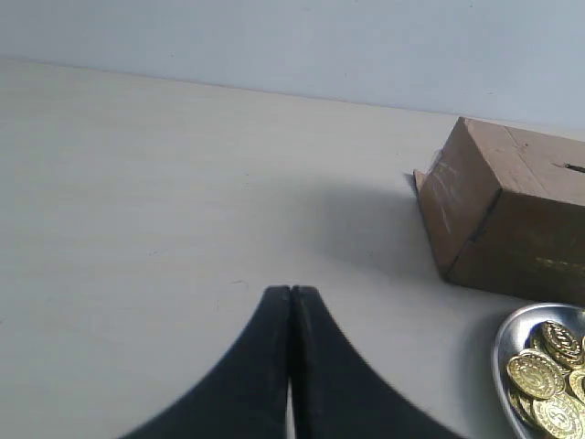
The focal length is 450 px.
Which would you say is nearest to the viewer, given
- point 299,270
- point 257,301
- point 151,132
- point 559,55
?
point 257,301

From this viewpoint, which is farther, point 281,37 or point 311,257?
point 281,37

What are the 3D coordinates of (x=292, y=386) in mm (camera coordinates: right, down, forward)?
(0, 43, 104)

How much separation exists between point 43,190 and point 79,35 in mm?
298

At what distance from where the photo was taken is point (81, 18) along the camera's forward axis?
0.60 metres

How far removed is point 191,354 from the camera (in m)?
0.30

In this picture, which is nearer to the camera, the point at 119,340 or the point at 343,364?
the point at 343,364

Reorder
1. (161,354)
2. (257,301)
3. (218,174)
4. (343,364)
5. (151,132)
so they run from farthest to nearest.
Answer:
(151,132) → (218,174) → (257,301) → (161,354) → (343,364)

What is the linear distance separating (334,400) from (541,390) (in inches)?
12.51

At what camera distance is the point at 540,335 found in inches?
14.39

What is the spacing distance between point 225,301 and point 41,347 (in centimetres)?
12.2

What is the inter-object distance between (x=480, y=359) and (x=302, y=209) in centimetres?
20.5

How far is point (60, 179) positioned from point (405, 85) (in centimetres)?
51.3

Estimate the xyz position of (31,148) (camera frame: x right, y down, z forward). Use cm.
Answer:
(-26.1, -5.1, 45.6)

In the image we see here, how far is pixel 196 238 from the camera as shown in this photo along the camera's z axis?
0.39 meters

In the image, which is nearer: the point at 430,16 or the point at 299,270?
the point at 299,270

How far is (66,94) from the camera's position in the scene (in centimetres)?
55.9

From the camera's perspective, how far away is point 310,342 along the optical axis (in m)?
0.09

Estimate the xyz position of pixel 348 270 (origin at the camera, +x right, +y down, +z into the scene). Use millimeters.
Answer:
(51, 63, 397)

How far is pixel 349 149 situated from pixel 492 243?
0.25 m

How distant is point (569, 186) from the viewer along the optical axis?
0.37 m

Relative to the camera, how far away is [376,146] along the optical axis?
602 mm

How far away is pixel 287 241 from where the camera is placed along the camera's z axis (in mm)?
411
